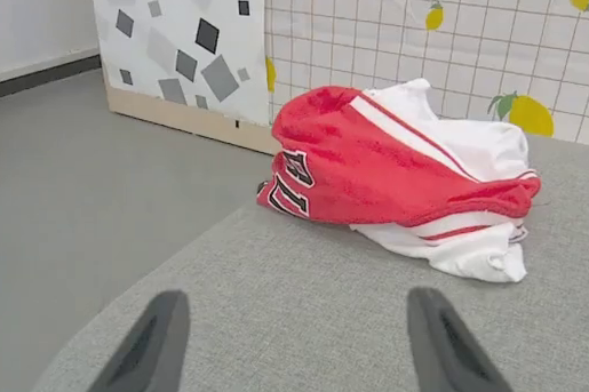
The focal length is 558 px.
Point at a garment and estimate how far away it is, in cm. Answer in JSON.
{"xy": [397, 175], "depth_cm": 35.6}
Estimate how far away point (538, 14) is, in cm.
90.7
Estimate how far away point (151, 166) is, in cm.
133.4
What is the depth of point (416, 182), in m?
0.351
